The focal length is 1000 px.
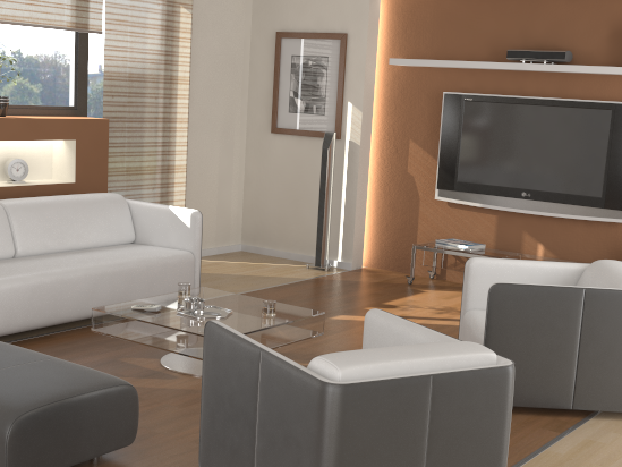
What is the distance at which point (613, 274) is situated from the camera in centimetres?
508

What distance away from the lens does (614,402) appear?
16.0 feet

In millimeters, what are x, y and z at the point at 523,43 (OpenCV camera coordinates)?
(1657, -1474, 7874)

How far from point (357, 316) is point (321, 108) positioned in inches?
97.2

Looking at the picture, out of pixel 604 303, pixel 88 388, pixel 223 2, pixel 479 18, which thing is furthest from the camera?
pixel 223 2

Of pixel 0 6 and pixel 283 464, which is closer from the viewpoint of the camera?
pixel 283 464

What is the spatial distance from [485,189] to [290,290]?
179cm

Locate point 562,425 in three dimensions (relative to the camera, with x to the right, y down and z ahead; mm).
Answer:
(1209, 923, 4800)

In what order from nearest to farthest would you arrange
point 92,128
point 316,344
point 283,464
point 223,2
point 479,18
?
point 283,464 < point 316,344 < point 92,128 < point 479,18 < point 223,2

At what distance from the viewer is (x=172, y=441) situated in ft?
14.0

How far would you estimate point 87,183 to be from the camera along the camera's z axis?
7.56m

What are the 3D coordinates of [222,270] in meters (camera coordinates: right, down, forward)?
(-0.73, 0.31, 8.29)

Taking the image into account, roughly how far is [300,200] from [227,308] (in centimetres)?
348

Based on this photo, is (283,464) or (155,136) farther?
(155,136)

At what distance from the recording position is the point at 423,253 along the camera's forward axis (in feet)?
28.0

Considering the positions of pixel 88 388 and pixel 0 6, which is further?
pixel 0 6

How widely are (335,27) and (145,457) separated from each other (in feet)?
17.3

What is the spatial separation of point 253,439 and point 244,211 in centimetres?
597

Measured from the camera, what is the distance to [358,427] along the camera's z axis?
303 centimetres

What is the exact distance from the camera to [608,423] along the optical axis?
488 centimetres

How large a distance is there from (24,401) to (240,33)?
19.2 ft

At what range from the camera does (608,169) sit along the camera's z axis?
7.48 m

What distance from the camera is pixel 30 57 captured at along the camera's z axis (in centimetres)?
741
